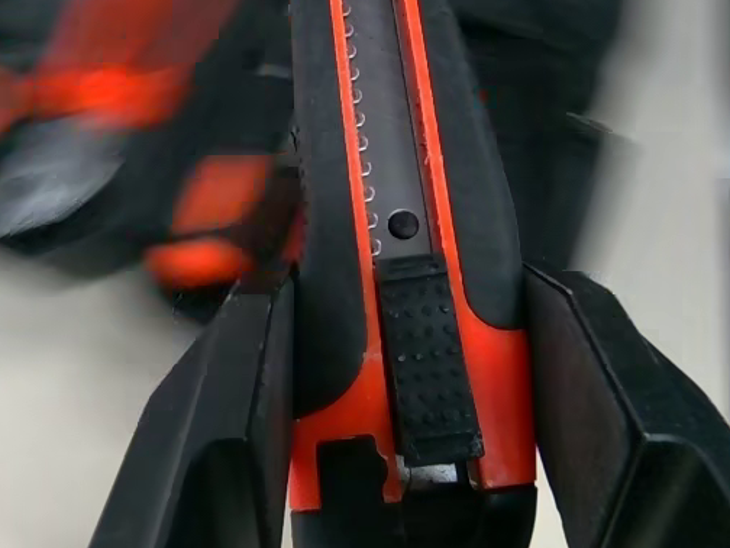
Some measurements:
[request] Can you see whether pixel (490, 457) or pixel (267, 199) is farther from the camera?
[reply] Pixel (267, 199).
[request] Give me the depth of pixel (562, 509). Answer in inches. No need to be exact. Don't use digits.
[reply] Three inches.
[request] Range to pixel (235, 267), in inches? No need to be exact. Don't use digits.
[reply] Seven inches.
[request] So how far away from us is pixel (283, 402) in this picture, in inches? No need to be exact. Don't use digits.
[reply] Three inches.
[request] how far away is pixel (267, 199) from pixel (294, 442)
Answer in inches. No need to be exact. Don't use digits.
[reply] Four inches.
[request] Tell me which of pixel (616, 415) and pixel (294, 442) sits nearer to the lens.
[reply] Pixel (616, 415).
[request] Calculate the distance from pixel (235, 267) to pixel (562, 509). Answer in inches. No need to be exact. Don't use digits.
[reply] Five inches.
